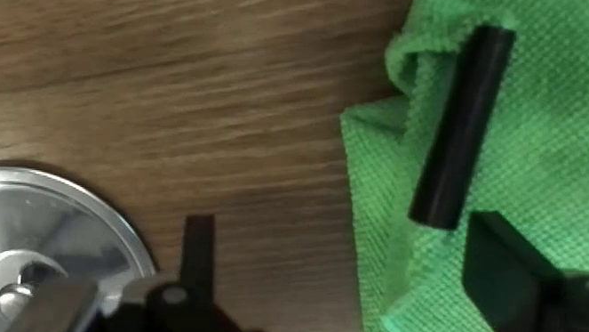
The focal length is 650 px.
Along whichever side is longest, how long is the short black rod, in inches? 2.1 inches
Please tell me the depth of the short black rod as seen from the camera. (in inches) 6.7 inches
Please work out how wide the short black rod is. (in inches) 0.5 inches
